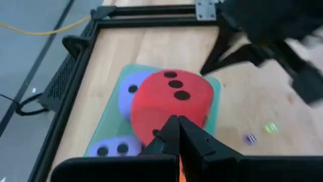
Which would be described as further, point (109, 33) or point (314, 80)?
point (109, 33)

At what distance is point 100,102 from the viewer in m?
0.354

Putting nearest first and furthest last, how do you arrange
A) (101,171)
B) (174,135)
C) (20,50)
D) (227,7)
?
(101,171) < (174,135) < (227,7) < (20,50)

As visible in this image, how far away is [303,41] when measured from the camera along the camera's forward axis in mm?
151

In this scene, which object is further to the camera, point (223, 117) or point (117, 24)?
point (117, 24)

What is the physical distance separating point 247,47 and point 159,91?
105 mm

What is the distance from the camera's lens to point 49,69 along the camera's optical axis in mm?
1493

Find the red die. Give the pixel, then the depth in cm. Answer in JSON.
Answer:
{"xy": [172, 101], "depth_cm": 16.5}

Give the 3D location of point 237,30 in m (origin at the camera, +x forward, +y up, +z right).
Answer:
(0.173, 0.067, 0.079)

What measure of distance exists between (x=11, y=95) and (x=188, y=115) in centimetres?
183.5

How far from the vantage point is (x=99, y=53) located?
16.59 inches

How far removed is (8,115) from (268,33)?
5.728 feet

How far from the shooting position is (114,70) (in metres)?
0.393

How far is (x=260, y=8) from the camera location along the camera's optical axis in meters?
0.145

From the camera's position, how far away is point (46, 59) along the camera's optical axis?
61.18 inches

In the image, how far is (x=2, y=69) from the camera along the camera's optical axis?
156.5 cm

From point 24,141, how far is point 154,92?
143.4 cm

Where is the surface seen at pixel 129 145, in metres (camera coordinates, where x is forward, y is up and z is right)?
(0.226, -0.072, -0.046)
